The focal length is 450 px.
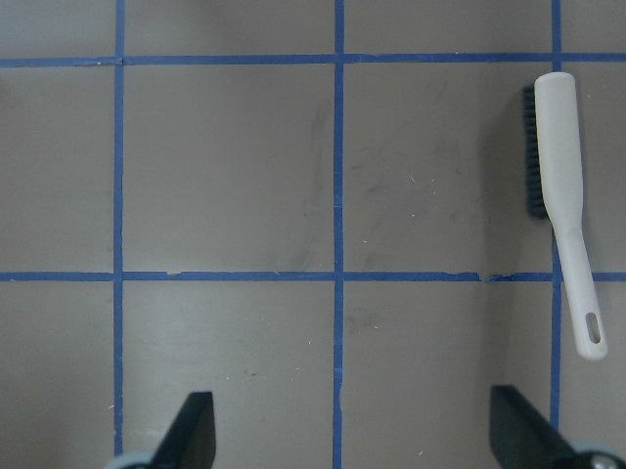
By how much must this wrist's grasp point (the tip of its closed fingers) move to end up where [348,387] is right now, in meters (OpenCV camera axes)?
(0.026, 0.109, 0.340)

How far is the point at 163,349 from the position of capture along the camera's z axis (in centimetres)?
50.4

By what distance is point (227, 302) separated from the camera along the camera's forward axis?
0.50 meters

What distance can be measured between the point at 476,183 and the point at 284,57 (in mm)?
251

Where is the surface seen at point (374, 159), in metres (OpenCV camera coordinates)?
(0.065, -0.084, 0.496)

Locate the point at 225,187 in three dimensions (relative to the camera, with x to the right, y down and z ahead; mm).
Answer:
(-98, -54, 500)

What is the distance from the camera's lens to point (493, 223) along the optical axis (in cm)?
49.4

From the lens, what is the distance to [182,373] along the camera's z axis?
0.50 m

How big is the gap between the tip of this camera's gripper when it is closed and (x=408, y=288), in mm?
349

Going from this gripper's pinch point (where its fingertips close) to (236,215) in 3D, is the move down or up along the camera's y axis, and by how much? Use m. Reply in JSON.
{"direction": "up", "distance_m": 0.081}

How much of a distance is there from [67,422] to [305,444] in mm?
268

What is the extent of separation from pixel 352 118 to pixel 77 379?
0.42 m

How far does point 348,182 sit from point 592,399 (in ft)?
1.18

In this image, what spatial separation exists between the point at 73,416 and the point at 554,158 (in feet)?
1.90

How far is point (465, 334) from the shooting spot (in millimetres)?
497

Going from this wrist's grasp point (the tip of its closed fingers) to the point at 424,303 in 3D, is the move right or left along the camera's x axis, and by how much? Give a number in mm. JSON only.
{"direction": "right", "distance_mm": 109}

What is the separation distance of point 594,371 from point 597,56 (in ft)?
1.13

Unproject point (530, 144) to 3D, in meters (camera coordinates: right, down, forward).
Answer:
(0.233, -0.099, 0.489)

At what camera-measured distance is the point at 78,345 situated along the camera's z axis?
50.6 centimetres

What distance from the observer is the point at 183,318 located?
50.3 cm

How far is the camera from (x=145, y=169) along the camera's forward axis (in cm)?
50.1

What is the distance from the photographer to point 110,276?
1.653 feet
